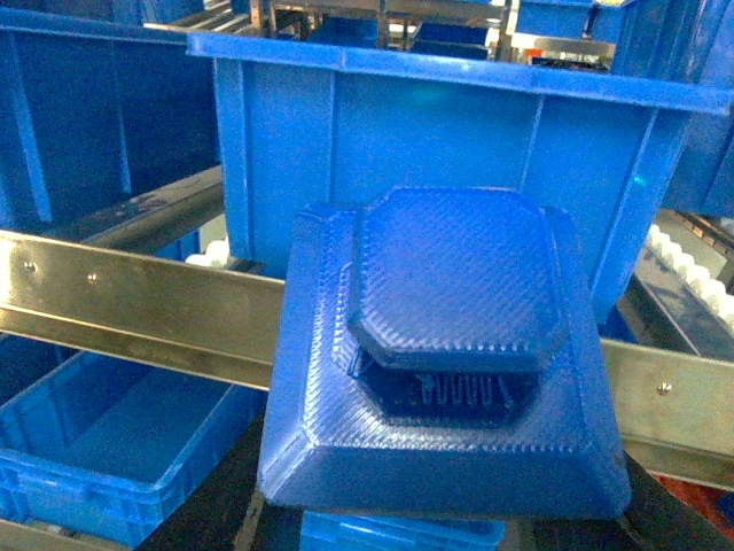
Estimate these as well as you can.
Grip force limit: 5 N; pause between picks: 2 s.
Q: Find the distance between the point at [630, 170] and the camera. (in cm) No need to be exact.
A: 30
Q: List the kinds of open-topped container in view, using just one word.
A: Bins
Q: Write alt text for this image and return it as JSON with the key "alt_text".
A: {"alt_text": "A glossy blue package close to the camera, with blue plastic bins on metal racking behind it"}
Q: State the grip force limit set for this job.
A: The grip force limit is 5 N.
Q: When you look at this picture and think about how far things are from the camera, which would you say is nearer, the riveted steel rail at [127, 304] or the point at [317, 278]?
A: point at [317, 278]
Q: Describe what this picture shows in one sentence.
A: A shiny blue package with a raised, ribbed center is held up close to the camera in front of metal racking that holds blue plastic bins.
